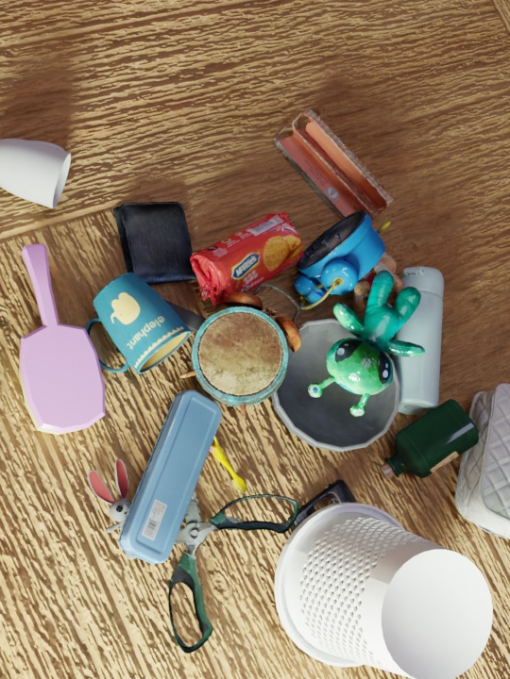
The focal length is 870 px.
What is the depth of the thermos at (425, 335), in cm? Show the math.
Edge pixels: (423, 266), (415, 413)
Actual span across the line of sight ≈ 20.3 cm
Span in the image = √((423 - 415)² + (413 - 266)²) = 147 px
Depth = focal length × actual span / span in the image = 870 × 20.3 / 147 = 120.1 cm
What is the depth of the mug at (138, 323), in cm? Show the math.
Edge pixels: (99, 291), (160, 363)
Actual span across the line of sight ≈ 11.4 cm
Span in the image = √((160 - 99)² + (363 - 291)²) = 94 px
Depth = focal length × actual span / span in the image = 870 × 11.4 / 94 = 105.5 cm
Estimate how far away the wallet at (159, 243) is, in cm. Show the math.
Edge pixels: (154, 202), (154, 284)
Actual span across the line of sight ≈ 10.5 cm
Span in the image = 284 - 202 = 82 px
Depth = focal length × actual span / span in the image = 870 × 10.5 / 82 = 111.4 cm
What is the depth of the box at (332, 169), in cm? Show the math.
Edge pixels: (292, 121), (377, 215)
Actual span across the line of sight ≈ 18.1 cm
Span in the image = √((377 - 292)² + (215 - 121)²) = 127 px
Depth = focal length × actual span / span in the image = 870 × 18.1 / 127 = 124.0 cm
